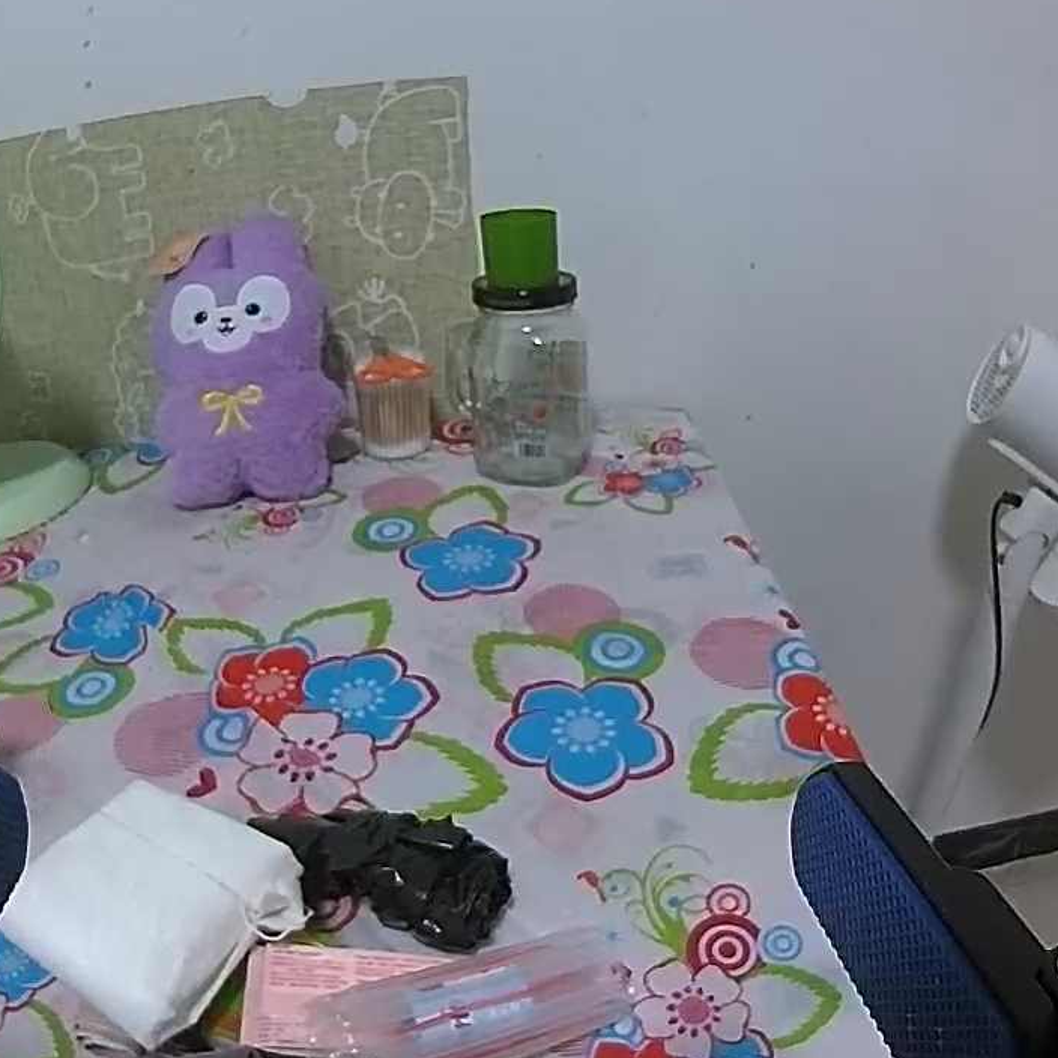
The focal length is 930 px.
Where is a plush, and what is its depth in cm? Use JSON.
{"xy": [250, 408], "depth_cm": 64.7}
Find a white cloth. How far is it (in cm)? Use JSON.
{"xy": [142, 909], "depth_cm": 26.7}
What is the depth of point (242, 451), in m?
0.652
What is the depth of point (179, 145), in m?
0.694
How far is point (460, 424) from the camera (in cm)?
76.7
